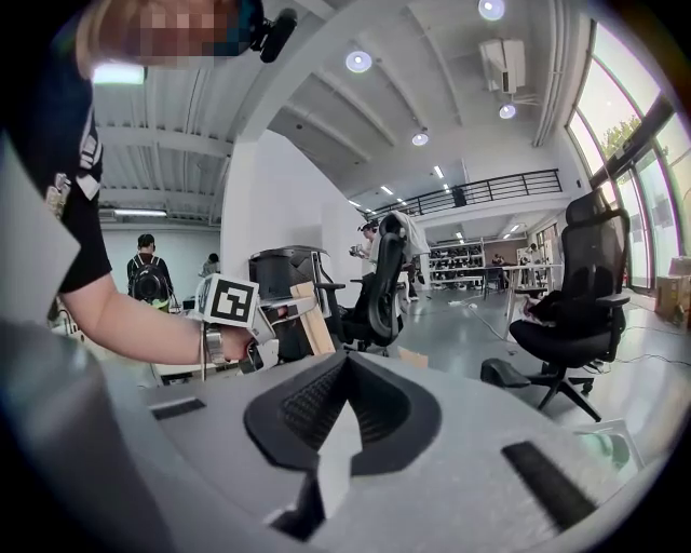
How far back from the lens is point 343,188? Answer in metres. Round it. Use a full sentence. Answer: The scene depth at point 343,188 is 7.3 metres.
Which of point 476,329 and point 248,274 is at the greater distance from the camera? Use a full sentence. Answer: Of point 476,329 and point 248,274, the camera is farther from point 476,329.
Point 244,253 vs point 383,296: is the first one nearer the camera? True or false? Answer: False.
